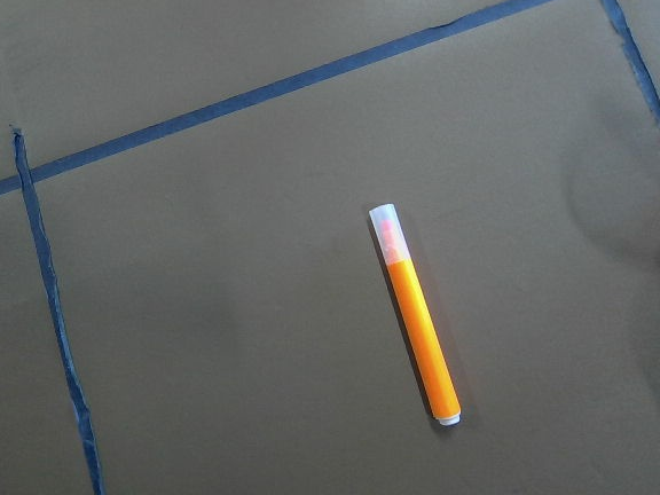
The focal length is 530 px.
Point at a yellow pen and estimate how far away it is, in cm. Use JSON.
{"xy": [401, 270], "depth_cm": 32.4}
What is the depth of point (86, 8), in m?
0.381
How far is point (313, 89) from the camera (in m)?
0.353
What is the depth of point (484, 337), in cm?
32.0
